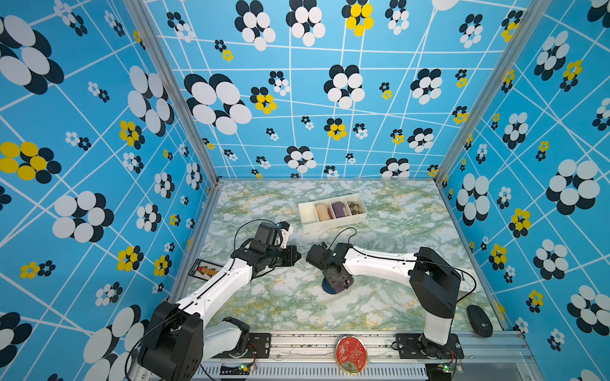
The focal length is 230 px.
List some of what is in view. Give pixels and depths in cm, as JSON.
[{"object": "purple rolled sock", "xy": [338, 207], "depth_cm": 104.8}, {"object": "red round badge", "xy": [351, 354], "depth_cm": 70.6}, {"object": "white divided organizer tray", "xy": [321, 211], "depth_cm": 102.2}, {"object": "brown patterned rolled sock", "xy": [354, 206], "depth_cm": 104.9}, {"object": "pink rolled sock", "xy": [323, 214], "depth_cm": 101.7}, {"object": "black computer mouse", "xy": [479, 321], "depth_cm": 77.6}]
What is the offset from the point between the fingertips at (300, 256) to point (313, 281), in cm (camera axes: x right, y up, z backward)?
4.7, -10.9, -5.0
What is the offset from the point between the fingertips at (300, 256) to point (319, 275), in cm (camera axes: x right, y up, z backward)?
7.1, -8.9, -6.3
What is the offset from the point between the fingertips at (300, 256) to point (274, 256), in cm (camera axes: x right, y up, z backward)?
-7.3, 3.1, 13.2
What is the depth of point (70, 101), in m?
0.528
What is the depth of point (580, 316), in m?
0.607
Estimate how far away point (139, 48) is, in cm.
73.3
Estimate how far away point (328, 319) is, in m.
0.808
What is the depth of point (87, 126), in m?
0.576
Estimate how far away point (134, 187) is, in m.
0.721
